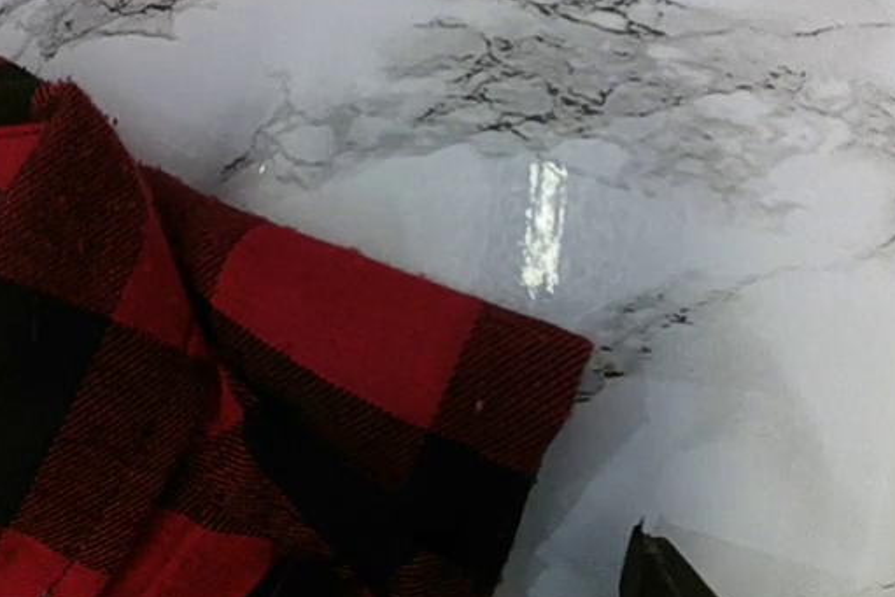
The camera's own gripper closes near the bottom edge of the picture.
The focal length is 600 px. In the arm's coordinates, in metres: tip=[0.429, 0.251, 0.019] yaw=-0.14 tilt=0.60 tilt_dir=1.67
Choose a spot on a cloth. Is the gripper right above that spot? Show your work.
Cloth: pixel (179, 394)
Spot straight below the gripper: (461, 586)
Gap right in the image ≈ -0.040 m
Gap up in the image ≈ 0.034 m
Image right, in the arm's axes = (cos(yaw), sin(yaw)) = (cos(-0.14), sin(-0.14)) = (0.990, -0.140)
Image up, in the arm's axes = (-sin(yaw), cos(yaw)) = (0.140, 0.990)
Move = gap right · image right + gap up · image up = -0.040 · (0.990, -0.140) + 0.034 · (0.140, 0.990) = (-0.035, 0.039) m
Target = tip + move = (0.429, 0.251) + (-0.035, 0.039) = (0.394, 0.290) m
Distance to move = √((-0.035)² + 0.039²) = 0.052 m
Lined up (within 0.02 m)? 0.052 ≥ 0.02, so no
